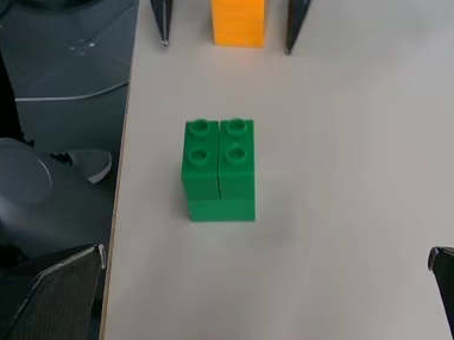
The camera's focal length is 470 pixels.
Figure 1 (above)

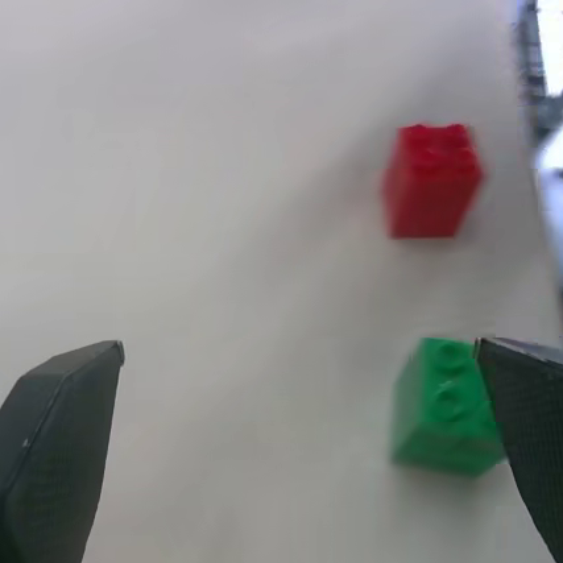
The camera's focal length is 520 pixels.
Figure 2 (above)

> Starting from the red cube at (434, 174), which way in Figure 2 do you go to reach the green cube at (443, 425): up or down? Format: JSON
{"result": "down"}
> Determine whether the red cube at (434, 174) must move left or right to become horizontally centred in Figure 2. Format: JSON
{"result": "left"}
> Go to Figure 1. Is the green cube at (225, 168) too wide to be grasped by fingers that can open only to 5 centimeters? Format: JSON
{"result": false}
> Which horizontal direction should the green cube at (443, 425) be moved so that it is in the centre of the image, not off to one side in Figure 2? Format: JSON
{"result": "left"}
